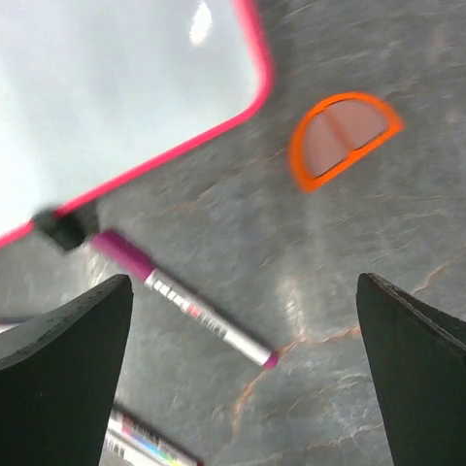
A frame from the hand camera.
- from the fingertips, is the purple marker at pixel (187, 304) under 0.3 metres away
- Yes.
